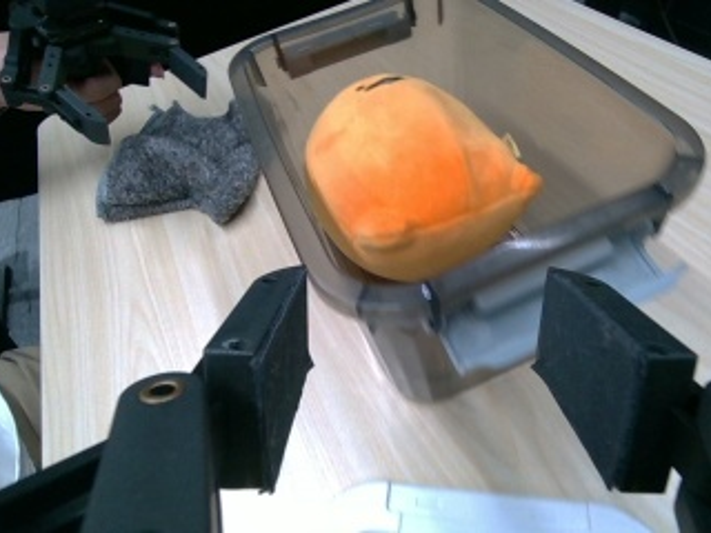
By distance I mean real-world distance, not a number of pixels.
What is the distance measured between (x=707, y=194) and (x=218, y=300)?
1.156ft

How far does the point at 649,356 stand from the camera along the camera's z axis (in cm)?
6.7

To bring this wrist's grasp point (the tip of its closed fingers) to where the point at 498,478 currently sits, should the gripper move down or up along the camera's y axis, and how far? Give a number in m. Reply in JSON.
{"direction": "down", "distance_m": 0.100}

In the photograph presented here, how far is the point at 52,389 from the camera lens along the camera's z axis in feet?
1.084

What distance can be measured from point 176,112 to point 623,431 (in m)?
0.501

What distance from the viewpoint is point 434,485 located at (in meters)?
0.242

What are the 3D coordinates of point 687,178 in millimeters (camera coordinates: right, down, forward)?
(122, -32, 170)

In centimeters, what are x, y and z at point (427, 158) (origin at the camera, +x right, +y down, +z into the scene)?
(3.7, -5.4, 24.3)

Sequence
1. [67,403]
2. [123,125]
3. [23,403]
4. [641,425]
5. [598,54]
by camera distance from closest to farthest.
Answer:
[641,425] < [67,403] < [23,403] < [598,54] < [123,125]

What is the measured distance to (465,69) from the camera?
0.333 m

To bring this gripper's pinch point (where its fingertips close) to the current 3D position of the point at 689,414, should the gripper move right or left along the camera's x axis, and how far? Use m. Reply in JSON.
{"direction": "right", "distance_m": 0.035}

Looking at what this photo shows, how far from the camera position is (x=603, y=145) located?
22.9 centimetres

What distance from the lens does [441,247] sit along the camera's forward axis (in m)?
0.245

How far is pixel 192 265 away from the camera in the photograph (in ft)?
1.244

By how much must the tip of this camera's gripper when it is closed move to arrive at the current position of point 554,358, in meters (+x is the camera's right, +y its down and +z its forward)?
(0.026, 0.012, -0.018)

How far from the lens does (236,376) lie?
71 millimetres

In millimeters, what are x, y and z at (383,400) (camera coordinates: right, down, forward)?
(16, 77, 277)

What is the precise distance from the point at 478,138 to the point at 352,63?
12.4 centimetres

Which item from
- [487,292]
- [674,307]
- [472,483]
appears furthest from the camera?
[674,307]

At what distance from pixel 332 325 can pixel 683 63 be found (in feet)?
1.311

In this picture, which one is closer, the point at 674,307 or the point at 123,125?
the point at 674,307

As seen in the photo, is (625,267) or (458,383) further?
(458,383)

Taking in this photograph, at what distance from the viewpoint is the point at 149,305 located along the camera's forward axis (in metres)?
0.361

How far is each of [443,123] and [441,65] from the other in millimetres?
115

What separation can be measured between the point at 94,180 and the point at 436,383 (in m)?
0.403

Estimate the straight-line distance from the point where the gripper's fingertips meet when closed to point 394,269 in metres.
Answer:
0.136

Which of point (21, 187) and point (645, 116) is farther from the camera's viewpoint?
point (21, 187)
